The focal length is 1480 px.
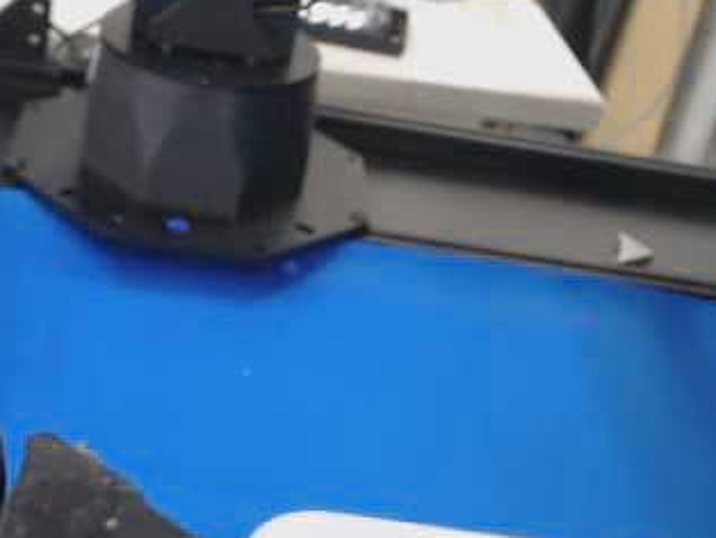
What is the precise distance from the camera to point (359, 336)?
757 millimetres

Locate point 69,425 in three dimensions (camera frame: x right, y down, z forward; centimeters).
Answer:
(-12.6, 6.8, 64.0)

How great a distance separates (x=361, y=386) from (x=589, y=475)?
0.116 meters

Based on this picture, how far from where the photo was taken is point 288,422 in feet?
2.220

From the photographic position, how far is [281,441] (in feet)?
2.174

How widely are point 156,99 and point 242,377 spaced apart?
16.2cm

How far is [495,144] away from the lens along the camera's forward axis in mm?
974

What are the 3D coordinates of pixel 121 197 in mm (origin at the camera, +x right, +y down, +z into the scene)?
(-127, -39, 797)

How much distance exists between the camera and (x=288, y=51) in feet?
2.615

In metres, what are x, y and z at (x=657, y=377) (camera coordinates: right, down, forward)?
(0.156, 0.057, 0.782)

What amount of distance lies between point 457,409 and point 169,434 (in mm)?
147

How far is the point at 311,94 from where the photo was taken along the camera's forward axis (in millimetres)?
815

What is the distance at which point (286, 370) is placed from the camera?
0.716m

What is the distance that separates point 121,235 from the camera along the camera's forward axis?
2.534ft

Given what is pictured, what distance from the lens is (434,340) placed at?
769 millimetres
